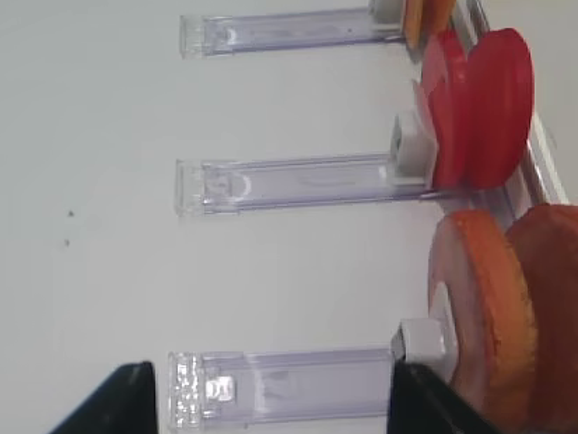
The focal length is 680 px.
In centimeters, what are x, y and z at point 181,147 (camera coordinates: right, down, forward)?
(-6.7, -4.3, 42.5)

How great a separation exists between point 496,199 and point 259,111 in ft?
0.512

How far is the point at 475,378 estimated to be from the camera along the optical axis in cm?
25.8

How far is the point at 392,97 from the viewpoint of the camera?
446 mm

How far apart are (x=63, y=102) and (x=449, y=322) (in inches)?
11.74

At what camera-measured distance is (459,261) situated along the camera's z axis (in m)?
0.271

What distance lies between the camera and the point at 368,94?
449 millimetres

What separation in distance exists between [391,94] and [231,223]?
142 millimetres

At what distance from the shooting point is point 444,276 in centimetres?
29.5

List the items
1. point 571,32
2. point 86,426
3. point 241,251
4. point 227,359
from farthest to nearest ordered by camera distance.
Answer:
point 571,32 → point 241,251 → point 227,359 → point 86,426

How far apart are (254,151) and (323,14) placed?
0.137 metres

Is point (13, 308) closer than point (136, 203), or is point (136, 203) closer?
point (13, 308)

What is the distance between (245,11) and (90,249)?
222 millimetres

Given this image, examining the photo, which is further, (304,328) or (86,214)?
(86,214)

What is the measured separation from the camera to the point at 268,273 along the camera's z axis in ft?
1.209

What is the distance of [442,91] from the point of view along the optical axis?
14.16 inches

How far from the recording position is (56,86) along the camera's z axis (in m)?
0.461

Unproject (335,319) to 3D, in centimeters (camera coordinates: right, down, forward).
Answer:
(2.4, 5.3, 35.1)

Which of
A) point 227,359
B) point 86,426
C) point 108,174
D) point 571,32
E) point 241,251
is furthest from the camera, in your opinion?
point 571,32

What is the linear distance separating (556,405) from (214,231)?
19.7 centimetres

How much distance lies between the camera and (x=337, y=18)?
494mm

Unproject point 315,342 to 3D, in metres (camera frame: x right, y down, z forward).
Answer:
(0.013, 0.063, 0.344)

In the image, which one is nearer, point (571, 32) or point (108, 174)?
point (108, 174)
